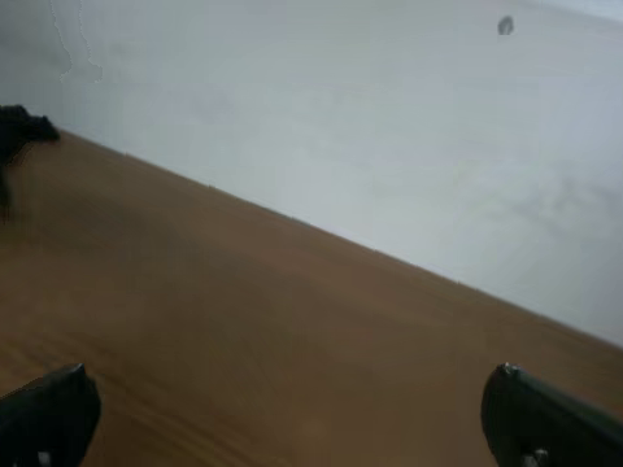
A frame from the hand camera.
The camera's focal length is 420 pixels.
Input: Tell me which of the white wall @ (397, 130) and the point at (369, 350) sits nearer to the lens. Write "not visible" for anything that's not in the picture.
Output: The point at (369, 350)
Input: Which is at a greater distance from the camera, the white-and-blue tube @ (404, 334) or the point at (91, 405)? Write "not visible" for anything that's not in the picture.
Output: not visible
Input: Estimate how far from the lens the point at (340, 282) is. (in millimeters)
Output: 556 mm
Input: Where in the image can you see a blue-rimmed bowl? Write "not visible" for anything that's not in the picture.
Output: not visible
